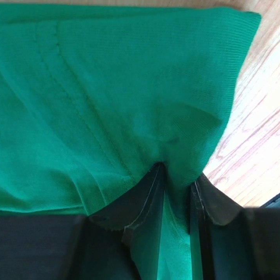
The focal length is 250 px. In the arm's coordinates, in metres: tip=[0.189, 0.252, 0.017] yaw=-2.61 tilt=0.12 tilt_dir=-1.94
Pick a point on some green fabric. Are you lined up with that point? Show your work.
Green fabric: at (46, 88)
Spot straight below the gripper: (174, 168)
Error right in the picture ≈ -0.052 m
Error up in the picture ≈ 0.059 m
Picture right, in the arm's axes = (cos(yaw), sin(yaw)) = (cos(-2.61), sin(-2.61)) = (-0.862, -0.507)
Picture up, in the arm's axes = (-sin(yaw), cos(yaw)) = (0.507, -0.862)
Move = error right × picture right + error up × picture up = -0.052 × (-0.862, -0.507) + 0.059 × (0.507, -0.862) = (0.075, -0.024) m
Goal = tip + move = (0.189, 0.252) + (0.075, -0.024) = (0.264, 0.228) m
Distance to move = √(0.075² + (-0.024)²) = 0.079 m
Lined up (within 0.02 m)? 0.079 ≥ 0.02, so no
